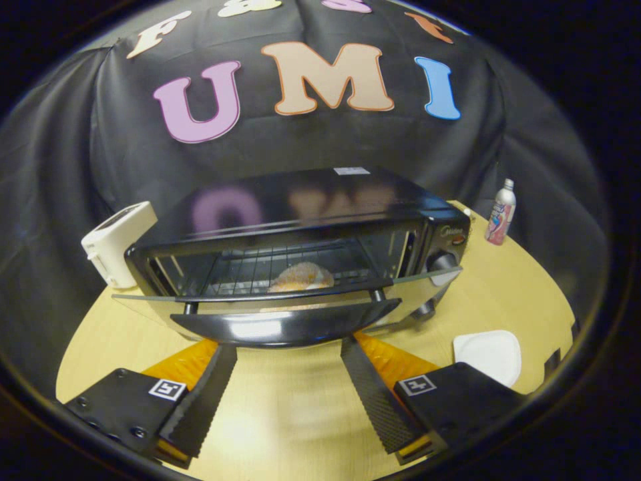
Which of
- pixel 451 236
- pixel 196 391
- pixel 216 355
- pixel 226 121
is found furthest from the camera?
pixel 226 121

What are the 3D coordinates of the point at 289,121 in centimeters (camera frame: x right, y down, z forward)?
(-7.4, -38.3, 52.6)

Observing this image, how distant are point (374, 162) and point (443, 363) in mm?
615

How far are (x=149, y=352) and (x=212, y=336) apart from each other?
0.279m

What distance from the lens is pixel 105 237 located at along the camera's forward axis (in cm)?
28.3

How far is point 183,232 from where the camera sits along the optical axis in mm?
170

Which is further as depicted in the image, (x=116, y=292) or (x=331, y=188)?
(x=116, y=292)

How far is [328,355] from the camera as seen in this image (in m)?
0.247

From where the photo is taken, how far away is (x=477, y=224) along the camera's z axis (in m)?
0.541

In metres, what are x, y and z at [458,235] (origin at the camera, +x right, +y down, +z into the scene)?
(0.138, -0.007, 0.187)

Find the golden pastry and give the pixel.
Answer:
(302,276)

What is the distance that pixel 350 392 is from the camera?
0.195 metres

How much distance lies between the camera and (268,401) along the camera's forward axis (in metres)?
0.182

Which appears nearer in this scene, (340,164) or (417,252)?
(417,252)

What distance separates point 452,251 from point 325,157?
51.4 centimetres

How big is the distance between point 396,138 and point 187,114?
638mm

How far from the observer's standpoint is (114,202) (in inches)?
22.06

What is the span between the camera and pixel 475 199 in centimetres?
73.4
